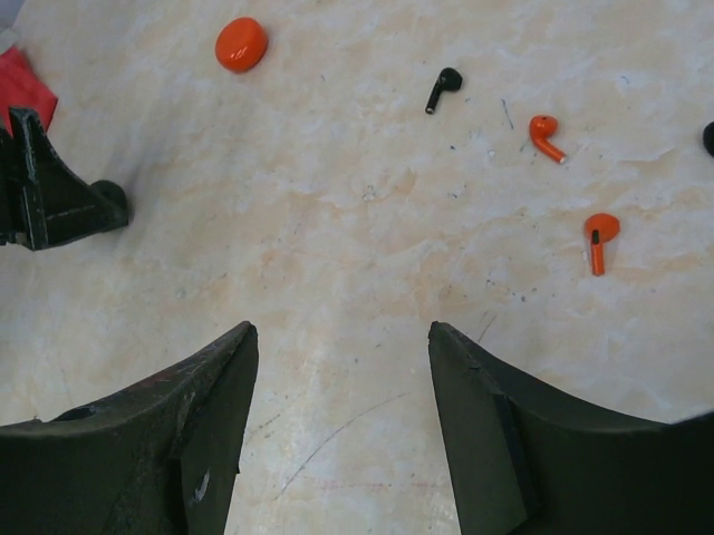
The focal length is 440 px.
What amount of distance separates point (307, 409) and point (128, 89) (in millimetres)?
396

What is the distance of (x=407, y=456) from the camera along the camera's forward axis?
0.797 ft

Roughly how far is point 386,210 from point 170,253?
0.19 metres

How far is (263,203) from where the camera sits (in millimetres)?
338

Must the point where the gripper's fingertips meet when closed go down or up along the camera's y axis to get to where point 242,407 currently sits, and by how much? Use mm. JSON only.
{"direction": "down", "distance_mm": 20}

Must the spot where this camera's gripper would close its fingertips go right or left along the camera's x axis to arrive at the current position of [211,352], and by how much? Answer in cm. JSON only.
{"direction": "left", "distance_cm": 3.4}

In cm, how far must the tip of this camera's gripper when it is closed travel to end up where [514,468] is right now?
8.2

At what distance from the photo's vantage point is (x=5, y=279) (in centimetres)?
45.9

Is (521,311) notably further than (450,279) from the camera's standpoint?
No

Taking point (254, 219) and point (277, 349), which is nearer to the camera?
point (277, 349)

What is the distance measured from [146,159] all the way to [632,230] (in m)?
0.40

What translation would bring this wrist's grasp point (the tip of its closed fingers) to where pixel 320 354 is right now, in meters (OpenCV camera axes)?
(-0.020, 0.034, 0.133)

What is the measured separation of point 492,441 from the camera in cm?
8.5

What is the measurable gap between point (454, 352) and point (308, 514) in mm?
196

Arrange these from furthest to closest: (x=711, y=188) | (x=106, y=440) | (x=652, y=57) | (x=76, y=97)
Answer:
(x=76, y=97) > (x=652, y=57) > (x=711, y=188) > (x=106, y=440)

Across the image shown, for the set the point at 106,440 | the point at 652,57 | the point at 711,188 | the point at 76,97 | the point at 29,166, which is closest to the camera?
the point at 106,440

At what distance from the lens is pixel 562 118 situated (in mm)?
259

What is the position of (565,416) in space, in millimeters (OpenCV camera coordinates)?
(34, 24, 71)

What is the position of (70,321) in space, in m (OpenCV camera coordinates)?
(-0.261, 0.046, 0.396)

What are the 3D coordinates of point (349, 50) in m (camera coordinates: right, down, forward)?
(-0.006, -0.175, 0.345)

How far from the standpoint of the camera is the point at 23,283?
0.44 meters

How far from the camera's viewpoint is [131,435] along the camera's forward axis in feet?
0.20

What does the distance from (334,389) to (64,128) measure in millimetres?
454

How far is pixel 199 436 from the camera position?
8.9 centimetres

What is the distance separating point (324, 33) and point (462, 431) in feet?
1.16

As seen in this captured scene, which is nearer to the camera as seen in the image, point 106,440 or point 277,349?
point 106,440

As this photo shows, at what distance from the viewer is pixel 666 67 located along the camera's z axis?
9.56 inches
